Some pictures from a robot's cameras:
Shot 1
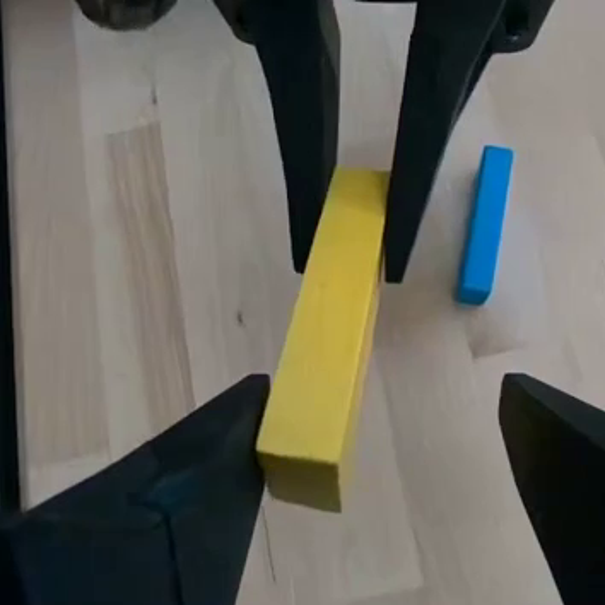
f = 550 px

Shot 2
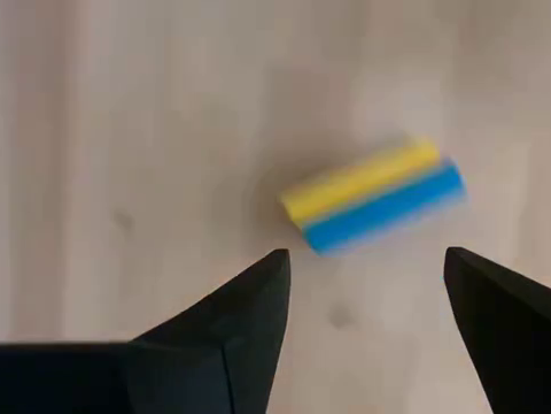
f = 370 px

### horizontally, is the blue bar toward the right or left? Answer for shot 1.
Right.

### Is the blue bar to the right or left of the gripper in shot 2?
Right.

